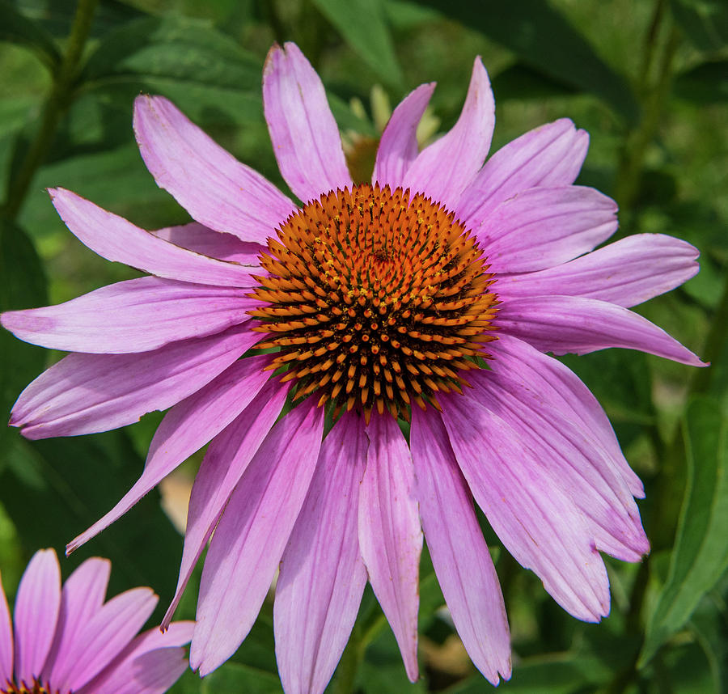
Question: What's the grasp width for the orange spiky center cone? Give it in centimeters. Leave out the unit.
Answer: 3.2

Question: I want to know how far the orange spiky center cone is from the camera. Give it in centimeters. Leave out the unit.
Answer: 17.8

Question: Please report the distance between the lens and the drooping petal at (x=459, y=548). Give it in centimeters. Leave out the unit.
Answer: 16.7

